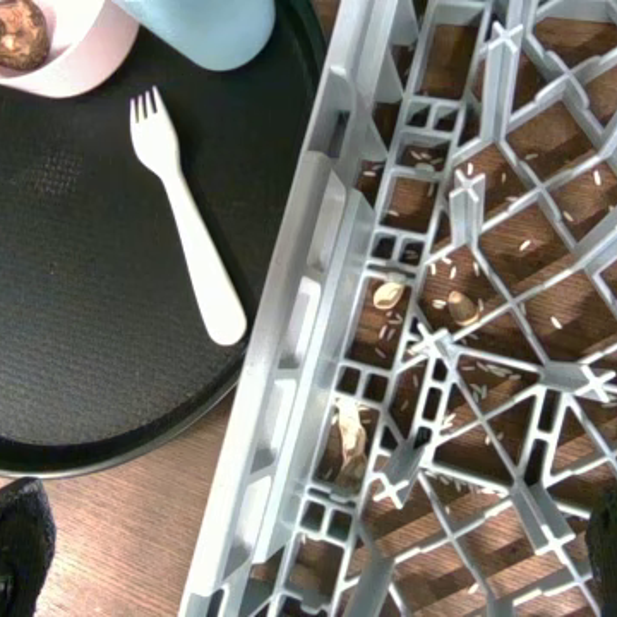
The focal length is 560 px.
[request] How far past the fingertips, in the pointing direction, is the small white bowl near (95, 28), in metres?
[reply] 0.258 metres.
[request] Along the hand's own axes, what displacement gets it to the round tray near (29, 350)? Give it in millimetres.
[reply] In the end effector's own frame, reaching the round tray near (29, 350) takes a move of 171 millimetres left, 90 millimetres down and 218 millimetres forward.
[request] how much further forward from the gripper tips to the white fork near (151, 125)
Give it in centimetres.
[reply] About 25.6 centimetres.
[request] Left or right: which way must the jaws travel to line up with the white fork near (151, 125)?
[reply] It's left for the white fork near (151, 125).
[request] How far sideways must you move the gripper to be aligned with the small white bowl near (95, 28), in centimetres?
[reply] 11.8 centimetres left to line up with the small white bowl near (95, 28).
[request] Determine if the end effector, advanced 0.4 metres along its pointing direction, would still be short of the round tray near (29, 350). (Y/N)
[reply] N
